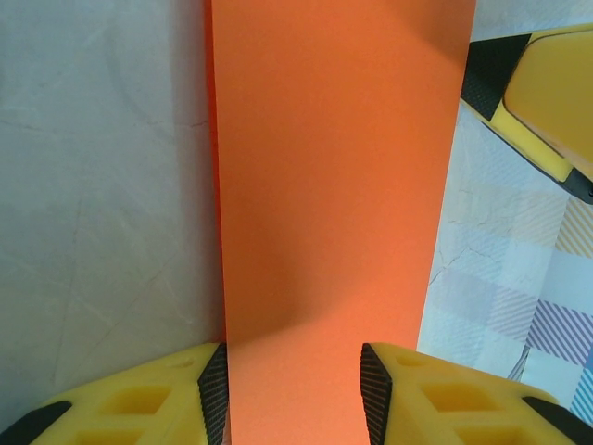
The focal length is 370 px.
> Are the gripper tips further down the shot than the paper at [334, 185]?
yes
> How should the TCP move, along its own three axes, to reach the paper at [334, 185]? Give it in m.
0.01m right, 0.04m up and 0.03m forward
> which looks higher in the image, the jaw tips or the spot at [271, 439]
the jaw tips
